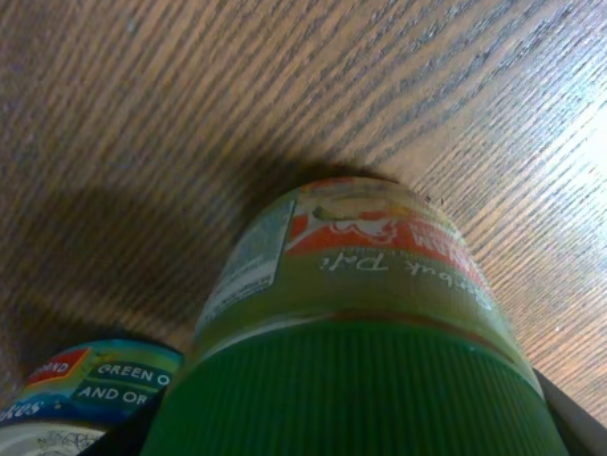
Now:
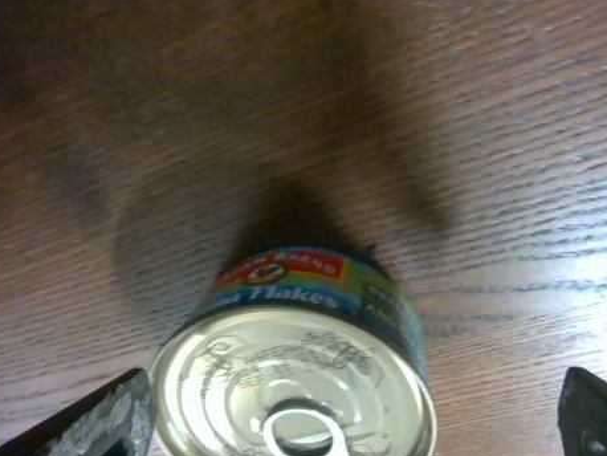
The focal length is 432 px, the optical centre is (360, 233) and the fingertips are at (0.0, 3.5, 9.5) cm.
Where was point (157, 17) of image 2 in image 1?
out of view
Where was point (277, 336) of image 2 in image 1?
[19, 453]
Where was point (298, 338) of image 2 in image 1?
[36, 447]
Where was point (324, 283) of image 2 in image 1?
[46, 387]
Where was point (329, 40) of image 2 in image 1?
out of view
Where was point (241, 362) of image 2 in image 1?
out of view
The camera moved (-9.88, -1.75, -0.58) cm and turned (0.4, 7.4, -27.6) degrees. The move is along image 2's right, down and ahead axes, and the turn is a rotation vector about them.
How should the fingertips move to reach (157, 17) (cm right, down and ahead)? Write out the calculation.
In image 1: out of view, so can't triangulate
Depth: about 10.3 cm
Right of the camera = (x - centre x) * depth / focal length = (157 - 360) * 10.3 / 432 = -4.8 cm
Down from the camera = (y - centre y) * depth / focal length = (17 - 233) * 10.3 / 432 = -5.2 cm
From the fingertips = (right, down, depth) - fingertips = (-4.8, -5.2, 10.3) - (0.0, 3.5, 9.5) = (-4.8, -8.7, 0.8) cm
Would closing now pinch that exact spot? no
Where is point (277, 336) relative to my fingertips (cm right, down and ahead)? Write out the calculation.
In image 1: (19, 453)
Lens distortion: small
With the camera's turn undone = (19, 453) rotated by (-0.4, -7.4, 27.6) degrees = (-159, 264)
Disparity in x = -159 - 277 = -436 px
Pixels from centre = -159 - 360 = -519 px
Depth = (focal length * move right - pixels from centre * move ahead) / disparity = (432 * (-9.88) - (-519) * (-0.58)) / (-436) = (-4268.16 - 301.02) / (-436) = -4569.18 / (-436) = 10.5 cm
Right of the camera = (x - centre x) * depth / focal length = (277 - 360) * 10.5 / 432 = -2.0 cm
Down from the camera = (y - centre y) * depth / focal length = (336 - 233) * 10.5 / 432 = 2.5 cm
From the fingertips = (right, down, depth) - fingertips = (-2.0, 2.5, 10.5) - (0.0, 3.5, 9.5) = (-2.0, -1.0, 1.0) cm
Would closing now pinch that exact spot? maybe
